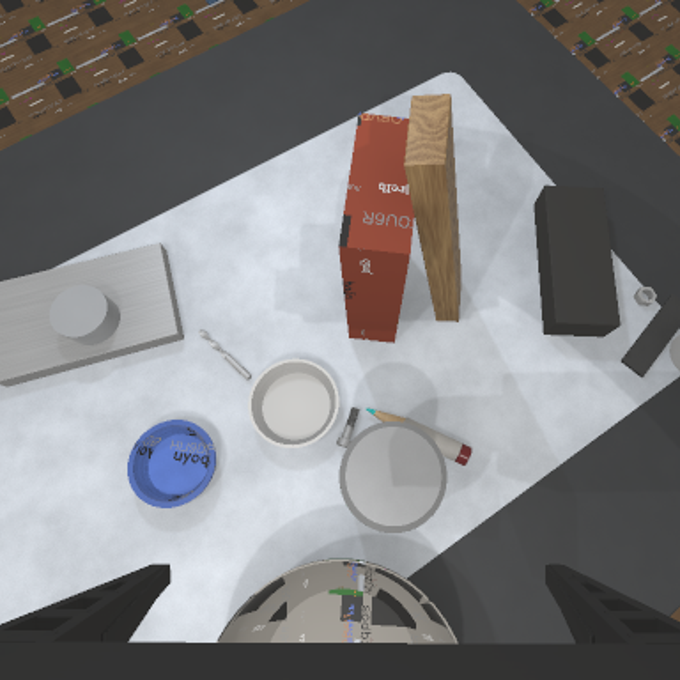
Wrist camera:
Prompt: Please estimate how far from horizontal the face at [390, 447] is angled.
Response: about 0°

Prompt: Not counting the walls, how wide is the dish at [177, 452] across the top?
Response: about 6.0 centimetres

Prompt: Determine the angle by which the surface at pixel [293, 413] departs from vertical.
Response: about 90°

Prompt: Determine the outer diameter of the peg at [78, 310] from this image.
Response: about 4.6 centimetres

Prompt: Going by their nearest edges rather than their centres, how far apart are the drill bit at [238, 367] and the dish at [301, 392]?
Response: about 1.5 centimetres

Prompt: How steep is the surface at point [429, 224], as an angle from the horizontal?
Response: about 90°

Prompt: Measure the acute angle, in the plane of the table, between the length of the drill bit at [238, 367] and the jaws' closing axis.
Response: about 42°

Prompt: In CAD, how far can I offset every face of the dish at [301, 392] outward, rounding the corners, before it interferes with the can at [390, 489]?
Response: about 3.0 centimetres

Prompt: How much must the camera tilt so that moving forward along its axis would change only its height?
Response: about 18°

